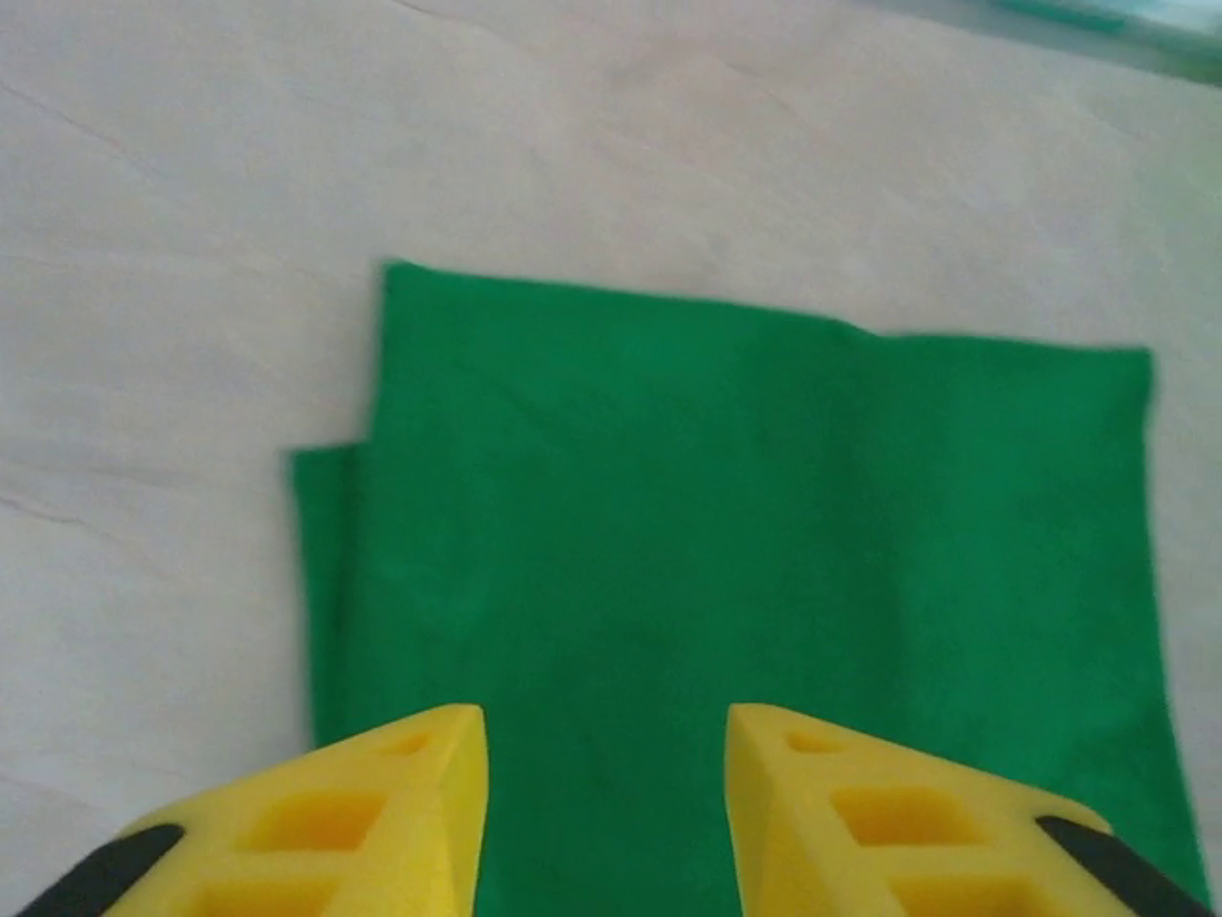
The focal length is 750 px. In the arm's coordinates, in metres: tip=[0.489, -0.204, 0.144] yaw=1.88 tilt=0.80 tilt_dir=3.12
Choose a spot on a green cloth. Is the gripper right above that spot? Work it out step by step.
Green cloth: pixel (621, 514)
Going straight down, the gripper lands at: (463, 713)
Error right in the picture ≈ 0.044 m
Error up in the picture ≈ 0.056 m
Picture right, in the arm's axes = (cos(yaw), sin(yaw)) = (cos(1.88), sin(1.88)) = (-0.304, 0.953)
Picture up, in the arm's axes = (-sin(yaw), cos(yaw)) = (-0.953, -0.304)
Move = error right × picture right + error up × picture up = 0.044 × (-0.304, 0.953) + 0.056 × (-0.953, -0.304) = (-0.067, 0.025) m
Target = tip + move = (0.489, -0.204) + (-0.067, 0.025) = (0.422, -0.179) m
Distance to move = √((-0.067)² + 0.025²) = 0.072 m
Lined up (within 0.02 m)? 0.072 ≥ 0.02, so no
